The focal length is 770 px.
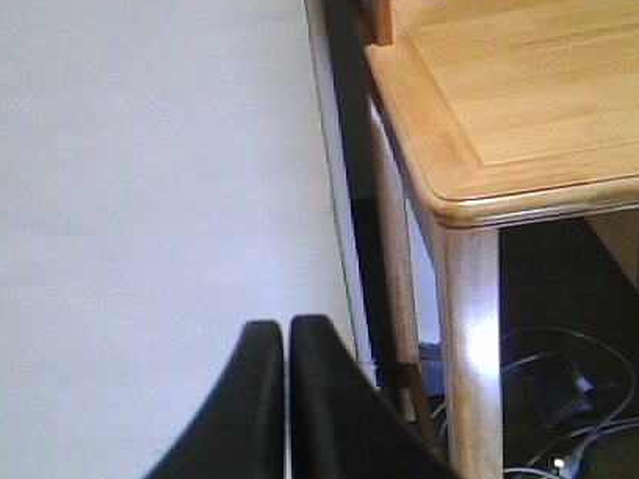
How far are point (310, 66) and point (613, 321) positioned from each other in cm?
96.2

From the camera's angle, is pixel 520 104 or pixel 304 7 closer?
pixel 520 104

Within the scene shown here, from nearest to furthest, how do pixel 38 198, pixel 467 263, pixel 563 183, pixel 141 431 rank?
pixel 563 183, pixel 467 263, pixel 38 198, pixel 141 431

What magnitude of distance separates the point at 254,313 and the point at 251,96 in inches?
11.28

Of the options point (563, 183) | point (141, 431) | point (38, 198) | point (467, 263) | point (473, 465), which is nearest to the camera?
point (563, 183)

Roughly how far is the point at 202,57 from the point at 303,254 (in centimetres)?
26.4

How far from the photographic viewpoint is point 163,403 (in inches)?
40.00

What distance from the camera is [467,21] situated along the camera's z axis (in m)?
0.782

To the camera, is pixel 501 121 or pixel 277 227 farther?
pixel 277 227

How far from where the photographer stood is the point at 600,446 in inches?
50.79

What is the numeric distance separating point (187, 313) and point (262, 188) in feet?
0.643

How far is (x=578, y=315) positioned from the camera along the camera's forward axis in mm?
1511

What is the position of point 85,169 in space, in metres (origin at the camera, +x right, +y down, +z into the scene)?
(-0.250, -0.074, 0.816)

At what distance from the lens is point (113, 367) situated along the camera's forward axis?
3.197 feet

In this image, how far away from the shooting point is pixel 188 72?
76.3 centimetres

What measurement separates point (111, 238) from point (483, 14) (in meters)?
0.469

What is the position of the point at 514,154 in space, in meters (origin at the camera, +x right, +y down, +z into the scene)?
(0.138, -0.061, 0.558)

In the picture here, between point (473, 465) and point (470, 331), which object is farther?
point (473, 465)

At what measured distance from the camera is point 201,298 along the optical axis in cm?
92.4

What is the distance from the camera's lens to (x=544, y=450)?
4.238 feet

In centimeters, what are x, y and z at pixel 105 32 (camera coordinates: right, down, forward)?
(-20.7, -20.1, 73.2)

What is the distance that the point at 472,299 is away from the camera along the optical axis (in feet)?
1.935

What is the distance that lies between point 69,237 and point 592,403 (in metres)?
0.922
